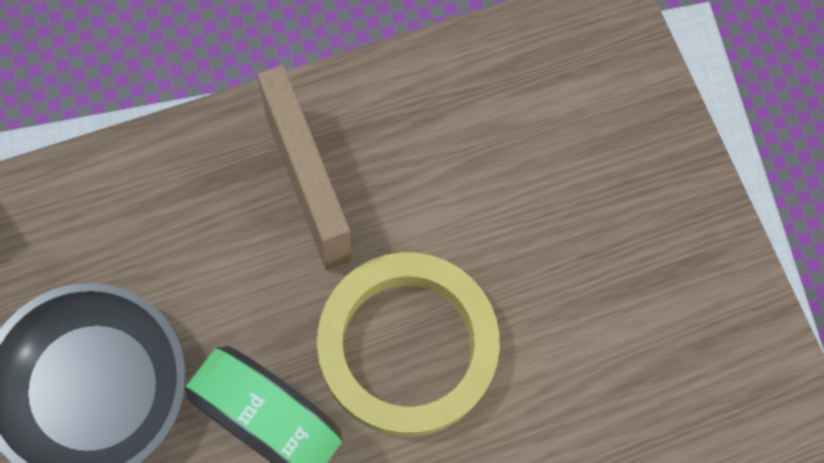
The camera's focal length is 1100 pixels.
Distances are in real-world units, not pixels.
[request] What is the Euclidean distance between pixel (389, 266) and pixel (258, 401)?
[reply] about 5.0 in
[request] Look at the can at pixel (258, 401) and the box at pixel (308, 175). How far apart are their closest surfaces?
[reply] about 2.9 in
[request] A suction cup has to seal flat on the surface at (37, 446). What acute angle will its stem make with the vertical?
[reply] about 45°
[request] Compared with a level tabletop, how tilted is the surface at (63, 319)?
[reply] about 43°
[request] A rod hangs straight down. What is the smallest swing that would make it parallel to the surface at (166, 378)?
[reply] about 44°
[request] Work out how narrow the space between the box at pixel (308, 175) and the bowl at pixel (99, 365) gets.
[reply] about 3.7 in
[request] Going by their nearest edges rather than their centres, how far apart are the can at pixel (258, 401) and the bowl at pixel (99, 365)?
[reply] about 0.2 in
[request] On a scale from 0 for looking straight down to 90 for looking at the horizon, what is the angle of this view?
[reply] about 17°
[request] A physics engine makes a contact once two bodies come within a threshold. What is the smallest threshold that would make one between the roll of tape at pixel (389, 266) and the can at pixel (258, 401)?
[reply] about 0.5 in
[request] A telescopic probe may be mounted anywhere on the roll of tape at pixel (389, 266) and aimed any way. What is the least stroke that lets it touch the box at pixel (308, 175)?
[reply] about 0.4 in
